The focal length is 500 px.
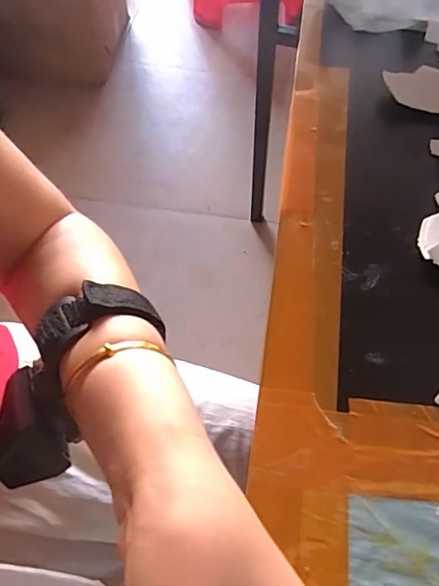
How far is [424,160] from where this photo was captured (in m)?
0.37

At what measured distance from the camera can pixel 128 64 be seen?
157.3 cm

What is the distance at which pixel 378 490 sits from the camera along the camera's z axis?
251mm

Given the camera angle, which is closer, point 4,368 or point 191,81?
point 4,368

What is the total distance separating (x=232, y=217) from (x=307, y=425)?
1038 mm

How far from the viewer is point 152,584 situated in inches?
5.98

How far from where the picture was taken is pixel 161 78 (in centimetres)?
158.0

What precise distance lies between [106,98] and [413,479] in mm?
1441

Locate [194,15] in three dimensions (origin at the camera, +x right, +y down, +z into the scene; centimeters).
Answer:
(-7.8, -98.3, 174.7)

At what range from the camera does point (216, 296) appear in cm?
115.6

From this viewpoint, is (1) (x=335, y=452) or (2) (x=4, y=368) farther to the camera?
(2) (x=4, y=368)

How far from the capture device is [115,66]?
152.5cm

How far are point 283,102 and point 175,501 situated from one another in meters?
1.59

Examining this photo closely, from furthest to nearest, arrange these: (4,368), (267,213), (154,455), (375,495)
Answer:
(267,213) → (4,368) → (375,495) → (154,455)

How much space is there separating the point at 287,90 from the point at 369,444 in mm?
1464

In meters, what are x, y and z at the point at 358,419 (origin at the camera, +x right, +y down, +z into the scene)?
(0.078, 0.070, 0.270)

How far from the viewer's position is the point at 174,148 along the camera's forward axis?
141.4 centimetres

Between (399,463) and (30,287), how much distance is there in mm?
224

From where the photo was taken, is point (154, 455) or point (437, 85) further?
point (437, 85)

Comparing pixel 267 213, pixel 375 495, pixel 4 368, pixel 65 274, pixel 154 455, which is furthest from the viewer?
pixel 267 213

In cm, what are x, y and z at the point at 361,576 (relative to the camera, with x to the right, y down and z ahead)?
(6.8, 13.4, 23.2)

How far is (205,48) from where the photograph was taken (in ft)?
5.47

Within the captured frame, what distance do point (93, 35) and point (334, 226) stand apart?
1.33 meters
